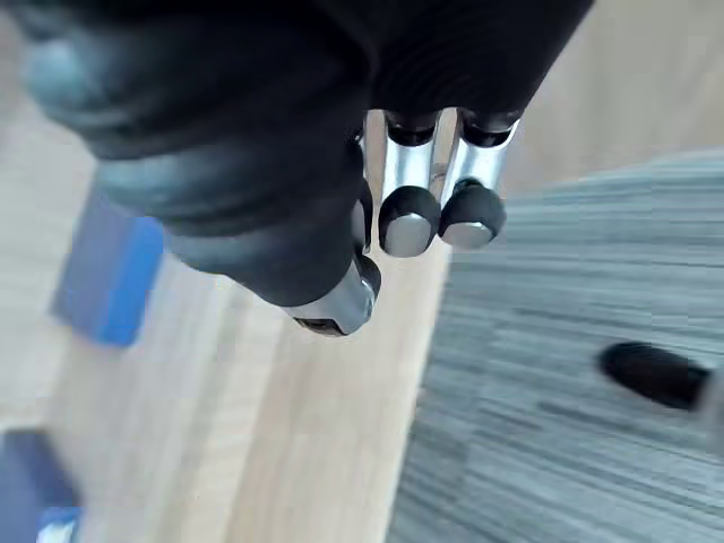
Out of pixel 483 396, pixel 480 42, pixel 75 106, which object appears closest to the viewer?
pixel 75 106

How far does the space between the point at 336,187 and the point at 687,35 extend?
462 millimetres

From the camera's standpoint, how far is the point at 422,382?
26.21 inches

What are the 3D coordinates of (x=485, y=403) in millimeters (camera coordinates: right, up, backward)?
(233, -206, -591)

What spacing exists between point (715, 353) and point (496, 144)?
21.53 inches

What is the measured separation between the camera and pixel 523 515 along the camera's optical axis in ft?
1.699

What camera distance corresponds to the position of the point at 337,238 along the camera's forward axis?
7.4 centimetres

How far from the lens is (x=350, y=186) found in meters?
0.072

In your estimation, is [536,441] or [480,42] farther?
[536,441]

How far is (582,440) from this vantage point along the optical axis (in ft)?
1.633

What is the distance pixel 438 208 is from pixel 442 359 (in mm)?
582

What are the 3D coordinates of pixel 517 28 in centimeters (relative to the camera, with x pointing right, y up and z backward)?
(3.5, 5.4, -7.0)

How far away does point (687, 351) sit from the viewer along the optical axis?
0.450 metres

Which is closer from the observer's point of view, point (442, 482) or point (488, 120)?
point (488, 120)

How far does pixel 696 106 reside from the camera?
0.383 meters

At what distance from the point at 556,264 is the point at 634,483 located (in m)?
0.333

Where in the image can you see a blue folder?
[108,283]

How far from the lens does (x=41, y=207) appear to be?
416 mm
